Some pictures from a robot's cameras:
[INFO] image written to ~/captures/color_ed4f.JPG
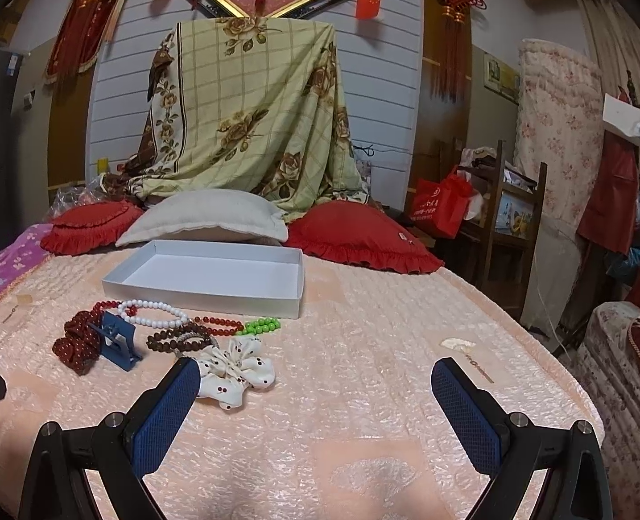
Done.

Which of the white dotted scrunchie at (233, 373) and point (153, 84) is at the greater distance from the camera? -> Point (153, 84).
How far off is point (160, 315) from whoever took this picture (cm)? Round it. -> Approx. 35 centimeters.
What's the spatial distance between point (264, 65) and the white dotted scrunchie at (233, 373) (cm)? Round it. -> Approx. 121 centimeters.
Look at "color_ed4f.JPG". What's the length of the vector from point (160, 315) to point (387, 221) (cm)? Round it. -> Approx. 58 centimeters.
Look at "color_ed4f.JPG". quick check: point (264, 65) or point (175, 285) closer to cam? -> Point (175, 285).
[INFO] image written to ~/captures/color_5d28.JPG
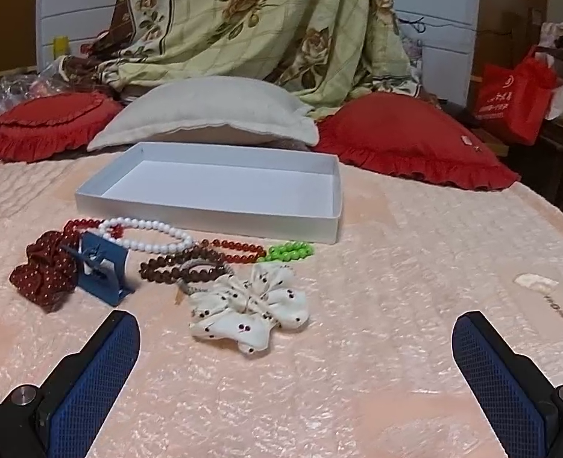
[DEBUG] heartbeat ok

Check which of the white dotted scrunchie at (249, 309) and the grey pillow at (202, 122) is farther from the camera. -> The grey pillow.
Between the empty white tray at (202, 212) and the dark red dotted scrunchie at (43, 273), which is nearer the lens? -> The dark red dotted scrunchie.
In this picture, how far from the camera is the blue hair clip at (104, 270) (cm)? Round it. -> Approx. 30 centimeters.
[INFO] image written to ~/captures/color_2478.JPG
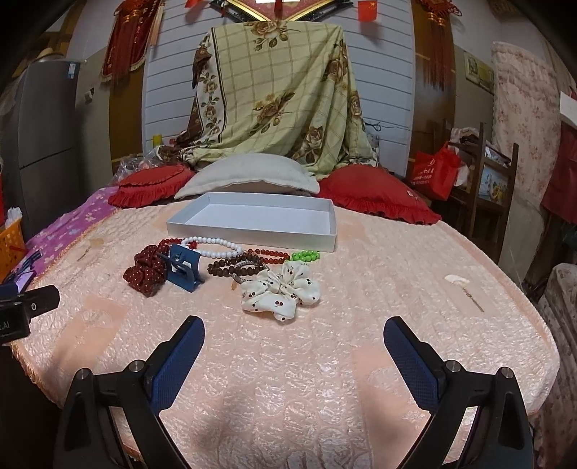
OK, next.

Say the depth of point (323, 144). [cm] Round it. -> Approx. 107 centimeters.
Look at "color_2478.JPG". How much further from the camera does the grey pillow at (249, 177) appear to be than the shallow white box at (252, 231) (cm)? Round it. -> Approx. 20 centimeters.
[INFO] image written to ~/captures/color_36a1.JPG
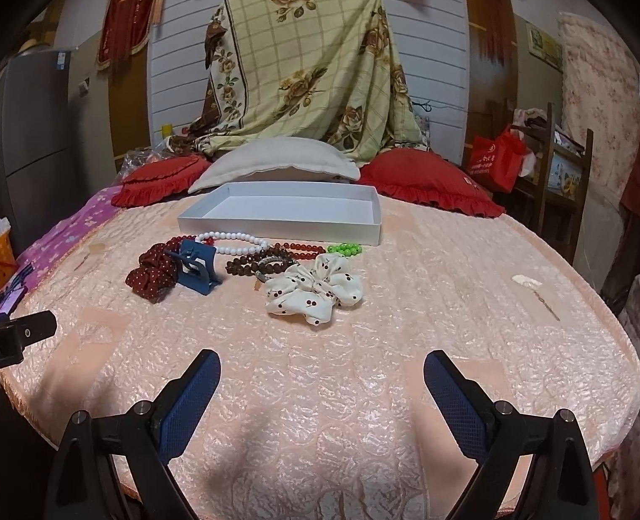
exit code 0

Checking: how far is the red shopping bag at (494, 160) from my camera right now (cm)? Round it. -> Approx. 94 centimeters.
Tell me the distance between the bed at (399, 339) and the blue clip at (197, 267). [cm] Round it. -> Approx. 23 centimeters.
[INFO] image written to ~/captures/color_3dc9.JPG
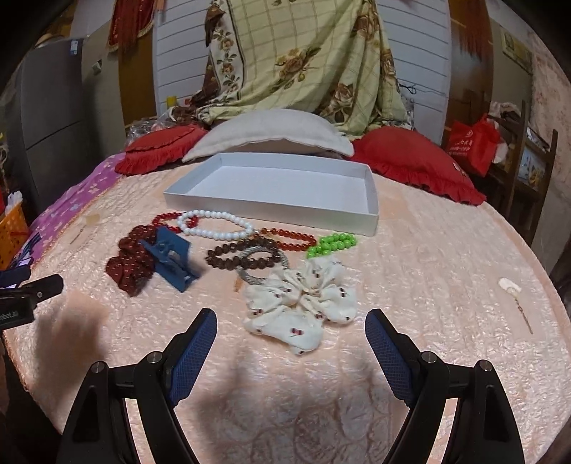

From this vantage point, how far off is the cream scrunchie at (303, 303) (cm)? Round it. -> Approx. 18 centimeters.
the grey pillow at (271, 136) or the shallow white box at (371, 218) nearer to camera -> The shallow white box.
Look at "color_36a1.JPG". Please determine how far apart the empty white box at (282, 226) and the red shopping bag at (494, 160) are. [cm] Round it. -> Approx. 112 centimeters.
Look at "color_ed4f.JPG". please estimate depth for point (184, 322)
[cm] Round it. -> Approx. 33 centimeters.
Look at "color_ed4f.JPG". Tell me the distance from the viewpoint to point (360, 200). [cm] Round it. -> Approx. 124 centimeters.
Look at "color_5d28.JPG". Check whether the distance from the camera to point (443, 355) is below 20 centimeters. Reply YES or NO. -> NO.
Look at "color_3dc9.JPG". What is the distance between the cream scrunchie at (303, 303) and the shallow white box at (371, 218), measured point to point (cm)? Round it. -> Approx. 15 centimeters.
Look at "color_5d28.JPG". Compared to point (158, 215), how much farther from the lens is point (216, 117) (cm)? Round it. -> Approx. 19 centimeters.
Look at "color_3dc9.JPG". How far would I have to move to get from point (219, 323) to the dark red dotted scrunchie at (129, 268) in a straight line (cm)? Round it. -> Approx. 12 centimeters.
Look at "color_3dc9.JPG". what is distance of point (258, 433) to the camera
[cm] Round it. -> Approx. 11 centimeters.
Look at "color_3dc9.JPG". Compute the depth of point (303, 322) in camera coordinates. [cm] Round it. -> Approx. 15 centimeters.
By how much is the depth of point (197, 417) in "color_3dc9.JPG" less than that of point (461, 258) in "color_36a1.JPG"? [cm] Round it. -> 23 centimeters.
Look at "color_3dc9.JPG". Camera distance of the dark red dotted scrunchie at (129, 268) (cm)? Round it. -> Approx. 19 centimeters.
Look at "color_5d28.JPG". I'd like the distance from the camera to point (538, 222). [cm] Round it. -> Approx. 48 centimeters.
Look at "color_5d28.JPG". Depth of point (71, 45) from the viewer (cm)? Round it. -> Approx. 118 centimeters.
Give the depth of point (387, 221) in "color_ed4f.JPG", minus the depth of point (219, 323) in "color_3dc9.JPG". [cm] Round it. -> 52 centimeters.
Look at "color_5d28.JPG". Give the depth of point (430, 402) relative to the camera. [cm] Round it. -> Approx. 23 centimeters.
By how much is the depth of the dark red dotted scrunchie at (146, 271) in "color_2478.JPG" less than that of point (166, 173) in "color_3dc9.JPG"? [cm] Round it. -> 21 centimeters.
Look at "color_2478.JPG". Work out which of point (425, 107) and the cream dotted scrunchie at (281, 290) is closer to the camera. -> The cream dotted scrunchie at (281, 290).
